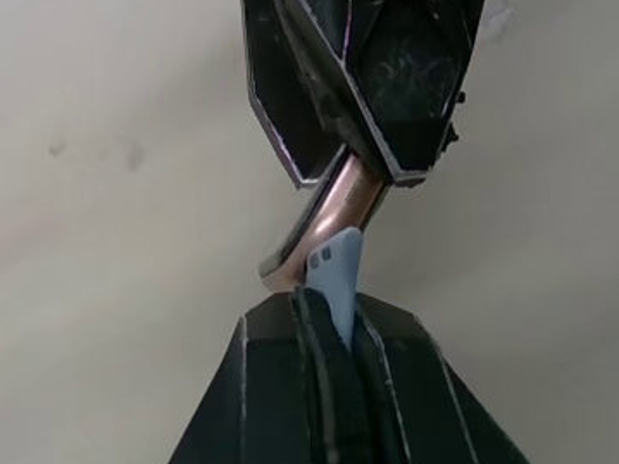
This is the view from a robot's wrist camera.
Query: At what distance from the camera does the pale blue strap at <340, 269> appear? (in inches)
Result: 4 inches
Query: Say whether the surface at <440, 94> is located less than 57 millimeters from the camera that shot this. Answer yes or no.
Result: No
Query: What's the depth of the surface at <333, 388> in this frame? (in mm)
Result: 69 millimeters
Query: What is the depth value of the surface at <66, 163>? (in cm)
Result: 29 centimeters
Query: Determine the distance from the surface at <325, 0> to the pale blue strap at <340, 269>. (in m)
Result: 0.03 meters
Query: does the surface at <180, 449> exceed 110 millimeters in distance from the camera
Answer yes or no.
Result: No
